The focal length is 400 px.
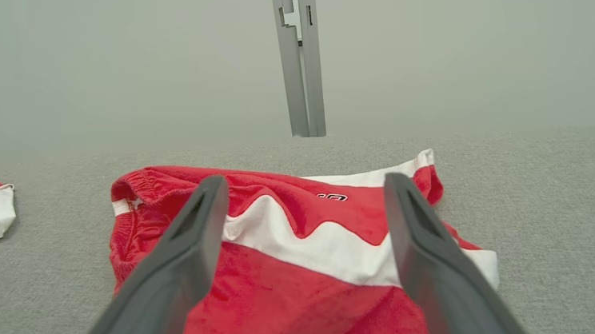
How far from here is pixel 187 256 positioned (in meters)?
0.082

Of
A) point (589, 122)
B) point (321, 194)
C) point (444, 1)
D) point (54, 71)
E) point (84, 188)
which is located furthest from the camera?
point (54, 71)

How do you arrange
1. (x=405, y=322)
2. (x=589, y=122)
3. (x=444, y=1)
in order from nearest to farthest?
(x=405, y=322)
(x=444, y=1)
(x=589, y=122)

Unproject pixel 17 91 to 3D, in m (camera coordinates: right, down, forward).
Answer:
(-0.669, -0.181, 0.921)

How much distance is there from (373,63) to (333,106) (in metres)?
0.114

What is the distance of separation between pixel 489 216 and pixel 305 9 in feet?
1.762

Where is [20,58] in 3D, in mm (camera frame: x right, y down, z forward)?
(-634, -248, 878)

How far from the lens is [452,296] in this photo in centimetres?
7.4

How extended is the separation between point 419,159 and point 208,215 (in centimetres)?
28.0

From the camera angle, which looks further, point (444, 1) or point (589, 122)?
point (589, 122)

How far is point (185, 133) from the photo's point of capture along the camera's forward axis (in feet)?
2.939

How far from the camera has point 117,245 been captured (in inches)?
12.43

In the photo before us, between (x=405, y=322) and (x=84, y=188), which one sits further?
(x=84, y=188)

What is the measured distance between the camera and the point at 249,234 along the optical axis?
0.874 ft

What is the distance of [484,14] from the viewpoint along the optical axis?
674 mm

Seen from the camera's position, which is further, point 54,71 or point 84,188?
point 54,71

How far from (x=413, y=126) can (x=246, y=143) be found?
399 mm

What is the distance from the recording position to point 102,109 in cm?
90.4

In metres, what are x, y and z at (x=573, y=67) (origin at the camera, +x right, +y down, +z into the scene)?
(0.485, -0.175, 0.689)

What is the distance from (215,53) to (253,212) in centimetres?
61.0

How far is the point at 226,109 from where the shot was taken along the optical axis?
85.1 centimetres

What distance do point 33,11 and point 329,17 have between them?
0.635 meters

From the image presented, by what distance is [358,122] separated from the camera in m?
0.806
